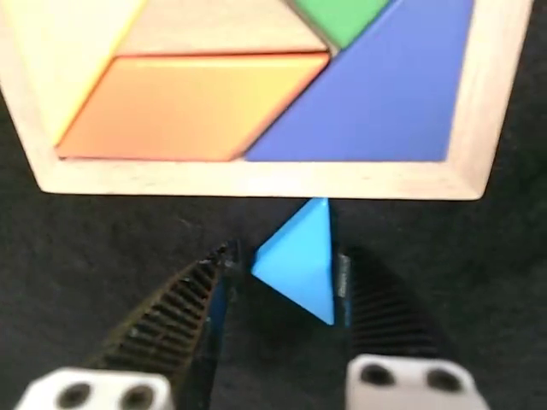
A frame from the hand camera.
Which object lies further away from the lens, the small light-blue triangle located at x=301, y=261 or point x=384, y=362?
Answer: small light-blue triangle located at x=301, y=261
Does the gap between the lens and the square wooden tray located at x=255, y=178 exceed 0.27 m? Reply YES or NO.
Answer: NO.
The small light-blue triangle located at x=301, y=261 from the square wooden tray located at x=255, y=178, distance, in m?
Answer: 0.032
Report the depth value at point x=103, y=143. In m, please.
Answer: 0.116
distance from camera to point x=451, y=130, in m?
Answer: 0.102
